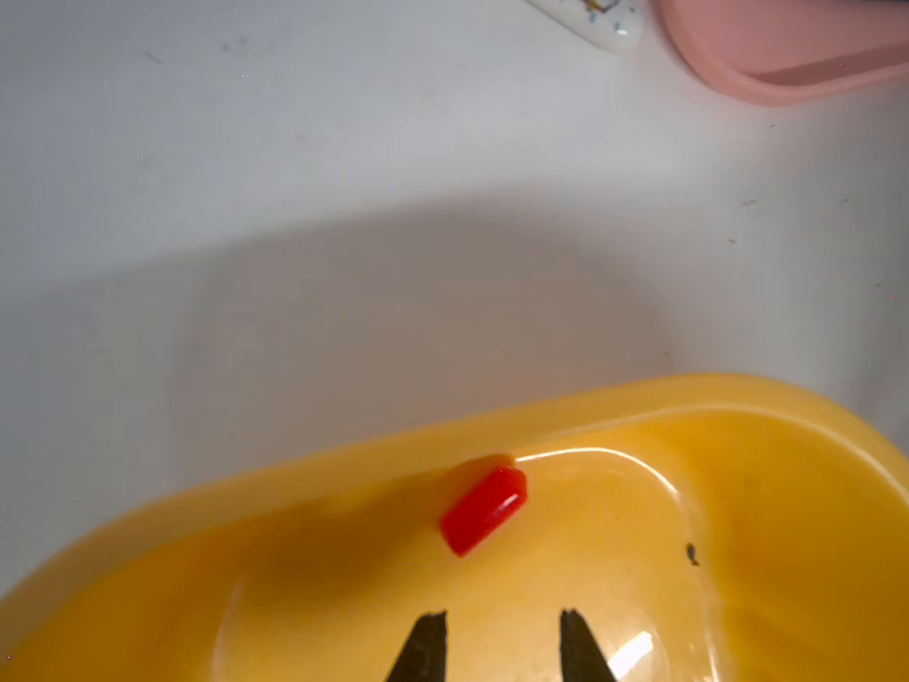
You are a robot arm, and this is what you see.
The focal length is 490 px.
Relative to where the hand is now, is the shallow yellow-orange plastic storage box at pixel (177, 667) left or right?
left
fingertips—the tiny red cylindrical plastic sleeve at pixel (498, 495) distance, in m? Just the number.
0.034
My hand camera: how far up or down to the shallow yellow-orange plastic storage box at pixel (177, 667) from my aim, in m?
down: 0.022
